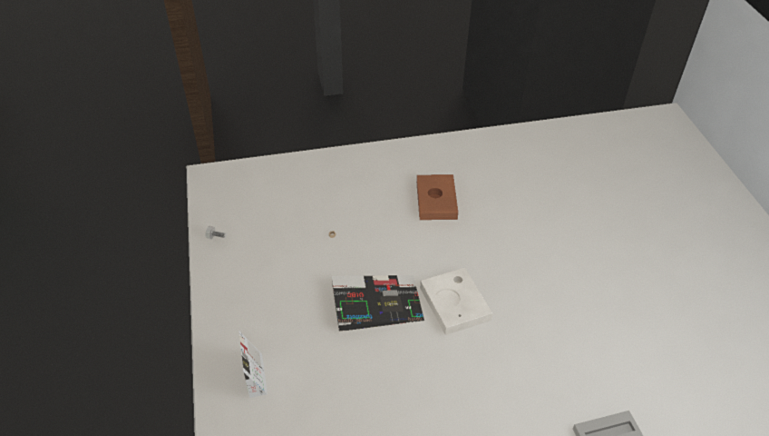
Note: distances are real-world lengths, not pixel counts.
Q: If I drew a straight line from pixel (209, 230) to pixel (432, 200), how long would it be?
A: 34 cm
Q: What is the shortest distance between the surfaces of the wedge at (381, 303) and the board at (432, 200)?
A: 11 cm
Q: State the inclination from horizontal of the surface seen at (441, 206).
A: 0 deg
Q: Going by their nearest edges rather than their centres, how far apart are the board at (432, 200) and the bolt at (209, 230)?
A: 29 cm
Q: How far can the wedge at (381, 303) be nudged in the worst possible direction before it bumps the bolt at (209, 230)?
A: 18 cm
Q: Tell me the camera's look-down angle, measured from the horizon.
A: 46 deg
